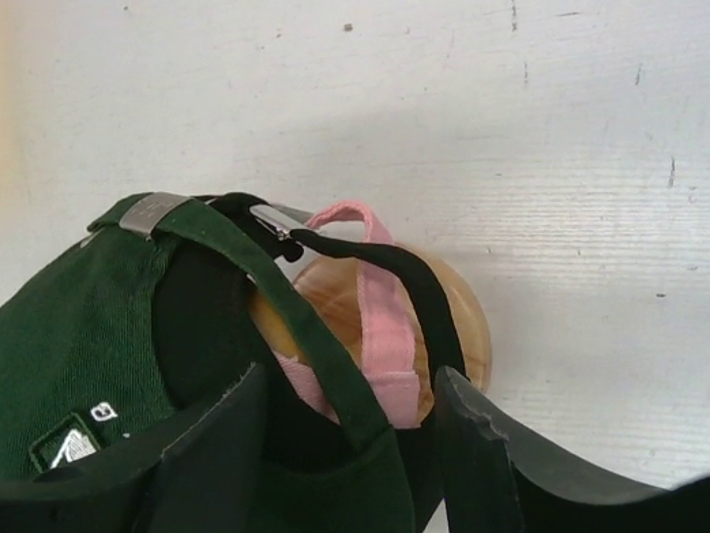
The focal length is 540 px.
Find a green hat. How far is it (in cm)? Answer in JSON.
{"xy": [134, 326], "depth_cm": 15.5}
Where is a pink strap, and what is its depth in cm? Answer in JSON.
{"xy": [389, 336], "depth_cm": 18.1}
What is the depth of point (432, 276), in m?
0.190
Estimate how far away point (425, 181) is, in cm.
35.3
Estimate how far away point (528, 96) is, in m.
0.324
